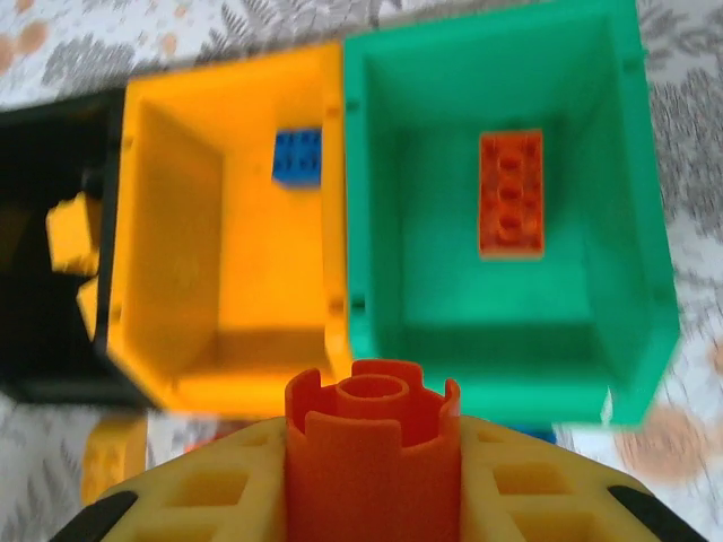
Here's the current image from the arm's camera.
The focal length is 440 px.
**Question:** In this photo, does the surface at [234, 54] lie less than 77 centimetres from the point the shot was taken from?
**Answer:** Yes

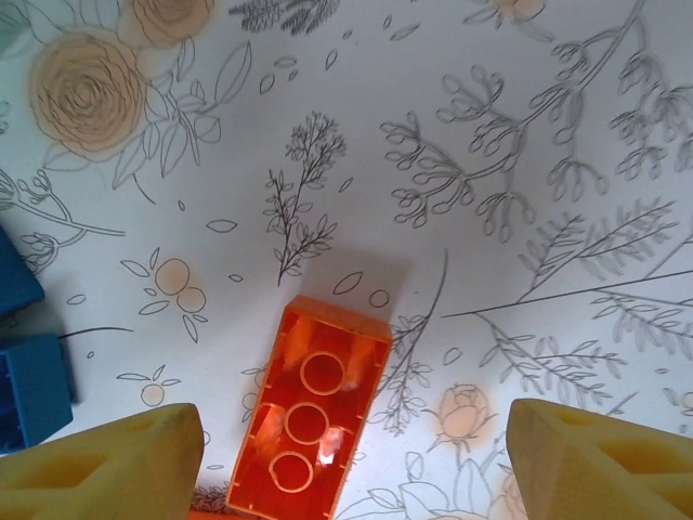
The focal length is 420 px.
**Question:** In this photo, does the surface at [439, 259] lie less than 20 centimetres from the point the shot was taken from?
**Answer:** Yes

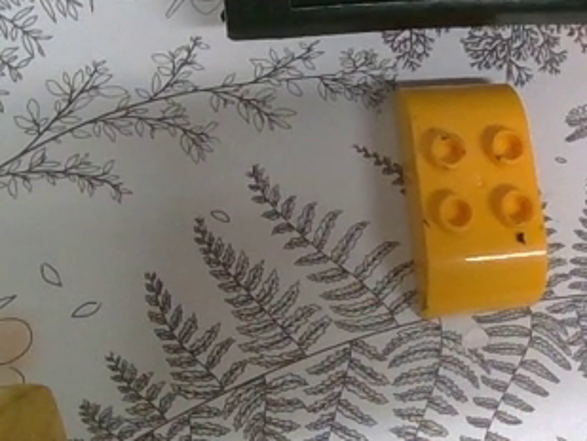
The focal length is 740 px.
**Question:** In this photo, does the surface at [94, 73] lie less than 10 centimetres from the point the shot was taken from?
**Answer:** No

